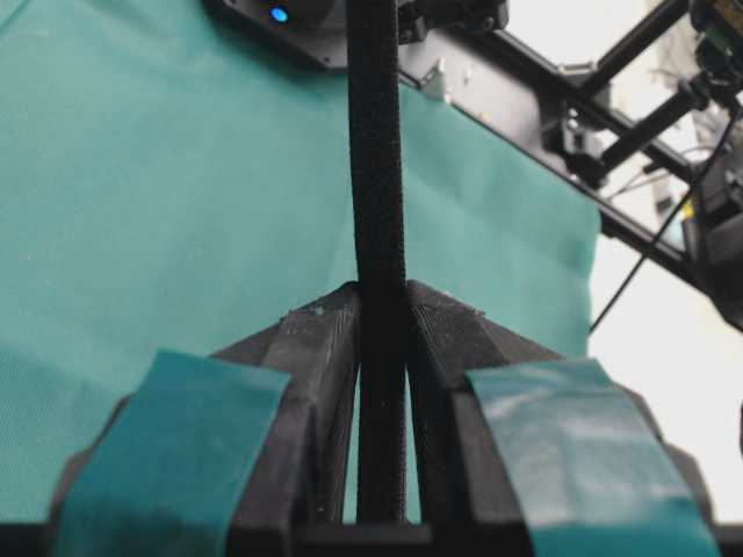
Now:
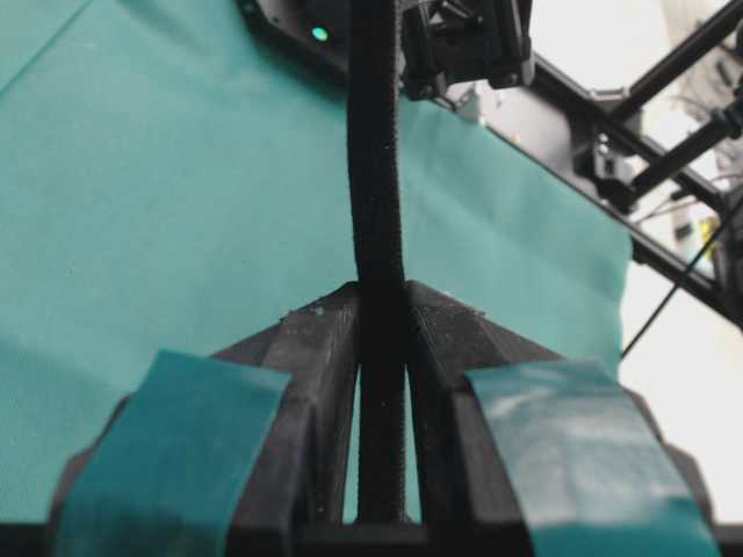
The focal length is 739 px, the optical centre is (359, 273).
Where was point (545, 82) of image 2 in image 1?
[512, 58]
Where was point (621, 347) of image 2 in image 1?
[590, 322]
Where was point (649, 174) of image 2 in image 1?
[619, 148]
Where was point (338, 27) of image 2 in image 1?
[299, 7]
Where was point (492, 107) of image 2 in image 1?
[458, 84]
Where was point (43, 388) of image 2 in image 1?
[0, 382]
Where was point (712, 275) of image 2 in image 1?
[682, 247]
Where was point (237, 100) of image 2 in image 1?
[196, 84]
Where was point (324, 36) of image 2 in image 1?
[284, 17]
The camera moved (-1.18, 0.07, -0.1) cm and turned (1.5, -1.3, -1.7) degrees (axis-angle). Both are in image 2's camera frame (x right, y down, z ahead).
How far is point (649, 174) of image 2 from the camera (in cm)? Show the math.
In image 1: (619, 148)
Lens distortion: small
Corrected for the turn = (619, 148) rotated by (-1.5, 1.3, 1.7) degrees = (640, 175)
Parallax in x = 640 - 649 = -9 px, too small to triangulate
Estimated depth ~ 86.9 cm
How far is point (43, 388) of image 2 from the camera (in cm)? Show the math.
In image 1: (0, 382)
Lens distortion: small
Corrected for the turn = (0, 382) rotated by (-1.5, 1.3, 1.7) degrees = (16, 390)
Parallax in x = 16 - 43 = -27 px
Pixels from centre = 16 - 359 = -343 px
Depth = (focal length * move right - pixels from centre * move ahead) / parallax = (739 * (-1.18) - (-343) * (-0.1)) / (-27) = (-872.02 - 34.3) / (-27) = -906.32 / (-27) = 33.6 cm
